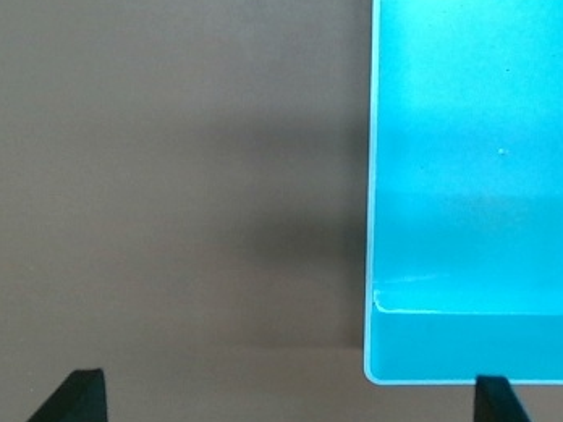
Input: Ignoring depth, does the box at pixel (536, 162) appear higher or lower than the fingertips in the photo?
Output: Higher.
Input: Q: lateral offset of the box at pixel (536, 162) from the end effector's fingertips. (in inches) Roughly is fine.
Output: 7 in right.
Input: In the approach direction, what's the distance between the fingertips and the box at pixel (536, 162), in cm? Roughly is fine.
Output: 38 cm.
